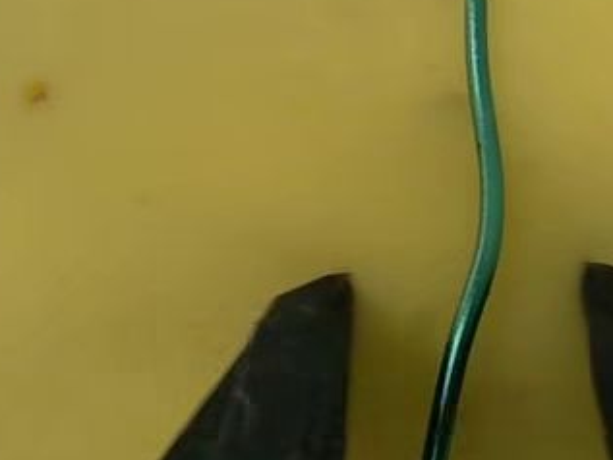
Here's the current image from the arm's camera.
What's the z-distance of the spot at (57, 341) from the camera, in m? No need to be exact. approximately 0.10 m
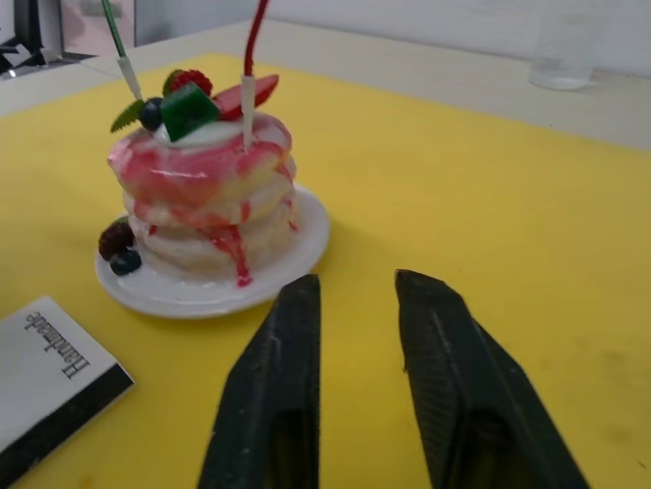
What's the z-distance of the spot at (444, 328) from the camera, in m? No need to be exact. approximately 0.07 m
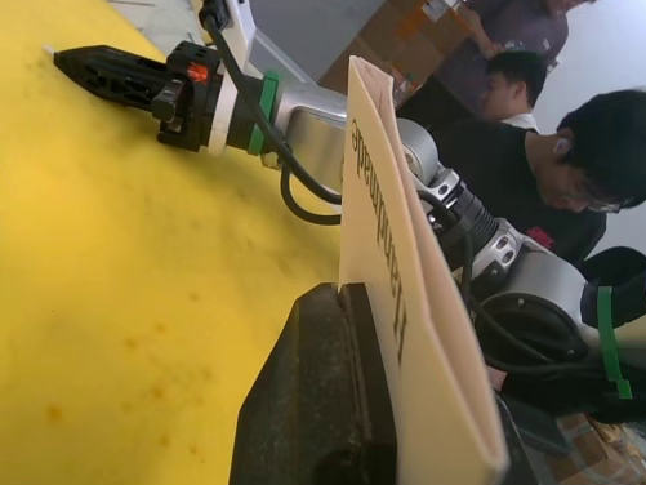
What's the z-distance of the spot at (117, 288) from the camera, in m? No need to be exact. approximately 0.23 m
